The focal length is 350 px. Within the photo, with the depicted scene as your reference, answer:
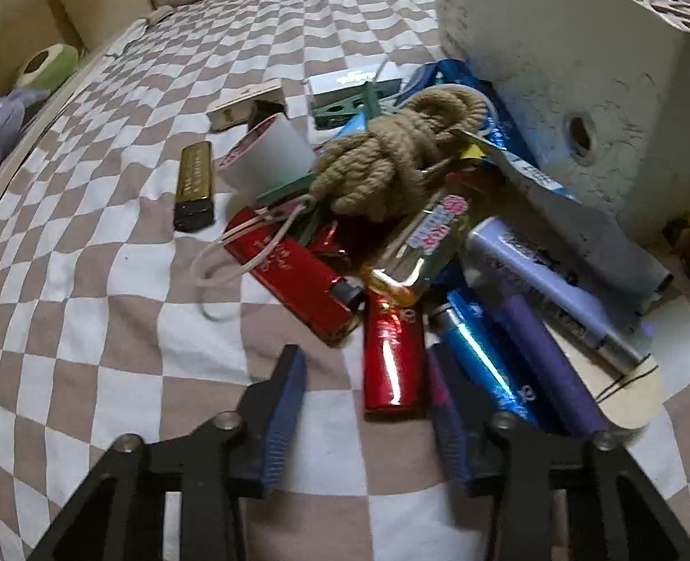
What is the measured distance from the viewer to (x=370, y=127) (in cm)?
12.6

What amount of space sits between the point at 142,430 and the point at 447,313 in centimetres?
12.8

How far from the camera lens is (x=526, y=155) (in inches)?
6.38

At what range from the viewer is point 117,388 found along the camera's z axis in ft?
0.412

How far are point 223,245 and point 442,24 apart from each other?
26.0cm

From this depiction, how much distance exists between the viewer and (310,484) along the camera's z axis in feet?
0.324

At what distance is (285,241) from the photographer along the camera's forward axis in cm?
14.5

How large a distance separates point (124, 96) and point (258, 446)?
448mm

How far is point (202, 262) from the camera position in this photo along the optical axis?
0.158 metres

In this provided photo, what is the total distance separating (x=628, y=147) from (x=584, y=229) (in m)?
0.037

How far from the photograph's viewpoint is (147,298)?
0.148 m

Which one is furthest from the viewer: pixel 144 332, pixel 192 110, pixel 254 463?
pixel 192 110

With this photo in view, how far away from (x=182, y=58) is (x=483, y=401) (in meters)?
0.498

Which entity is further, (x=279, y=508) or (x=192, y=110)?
(x=192, y=110)

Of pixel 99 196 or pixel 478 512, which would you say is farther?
pixel 99 196

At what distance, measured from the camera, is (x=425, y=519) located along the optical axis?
0.087 meters

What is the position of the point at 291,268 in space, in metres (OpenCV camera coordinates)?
(-0.021, -0.005, 0.138)

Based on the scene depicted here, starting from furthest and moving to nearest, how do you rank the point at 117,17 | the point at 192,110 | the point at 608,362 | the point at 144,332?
the point at 117,17 > the point at 192,110 > the point at 144,332 > the point at 608,362

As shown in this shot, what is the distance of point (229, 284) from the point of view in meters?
0.149

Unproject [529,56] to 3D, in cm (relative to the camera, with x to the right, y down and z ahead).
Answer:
(9.0, -11.0, 12.7)

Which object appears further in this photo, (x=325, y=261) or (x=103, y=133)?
(x=103, y=133)

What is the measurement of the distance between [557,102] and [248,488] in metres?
0.180

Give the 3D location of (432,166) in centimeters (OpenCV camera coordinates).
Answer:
(3.5, -4.6, 13.2)
